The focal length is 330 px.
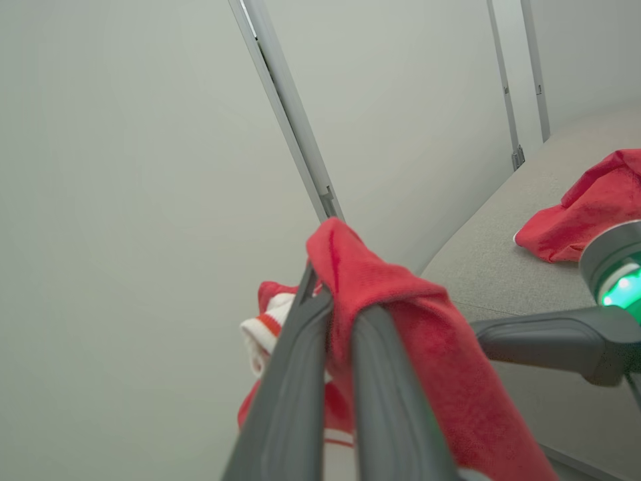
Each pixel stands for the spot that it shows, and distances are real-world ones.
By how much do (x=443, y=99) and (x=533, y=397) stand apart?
92.6 cm

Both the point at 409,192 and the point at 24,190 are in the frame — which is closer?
the point at 24,190

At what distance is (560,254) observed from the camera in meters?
0.41

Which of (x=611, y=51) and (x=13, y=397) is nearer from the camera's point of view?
(x=13, y=397)

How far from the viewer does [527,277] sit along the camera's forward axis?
441mm

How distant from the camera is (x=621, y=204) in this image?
35.0cm

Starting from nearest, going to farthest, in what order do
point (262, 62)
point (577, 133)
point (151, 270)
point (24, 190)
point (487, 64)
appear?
point (24, 190)
point (151, 270)
point (262, 62)
point (577, 133)
point (487, 64)

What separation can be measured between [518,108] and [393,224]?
924 mm

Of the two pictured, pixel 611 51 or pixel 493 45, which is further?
pixel 493 45

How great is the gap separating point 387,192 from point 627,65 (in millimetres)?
941

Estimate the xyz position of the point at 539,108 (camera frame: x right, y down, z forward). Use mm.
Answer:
(908, -549, 1251)

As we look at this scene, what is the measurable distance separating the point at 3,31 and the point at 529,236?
2.526 feet

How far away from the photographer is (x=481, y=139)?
47.51 inches

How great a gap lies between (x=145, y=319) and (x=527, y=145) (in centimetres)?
155.8

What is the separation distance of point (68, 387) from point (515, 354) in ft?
1.97

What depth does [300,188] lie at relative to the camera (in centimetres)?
72.3

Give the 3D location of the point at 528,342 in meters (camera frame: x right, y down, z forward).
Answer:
(0.067, 0.033, 0.099)

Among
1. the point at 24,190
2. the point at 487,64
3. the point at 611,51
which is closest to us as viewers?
the point at 24,190

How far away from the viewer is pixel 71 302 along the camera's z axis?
48.4 cm

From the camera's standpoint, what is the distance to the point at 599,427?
1.188ft

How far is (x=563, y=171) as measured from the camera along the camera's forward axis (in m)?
0.64

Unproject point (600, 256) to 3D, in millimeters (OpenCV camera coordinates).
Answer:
(119, 7, 128)

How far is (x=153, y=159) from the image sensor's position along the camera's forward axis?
539 mm
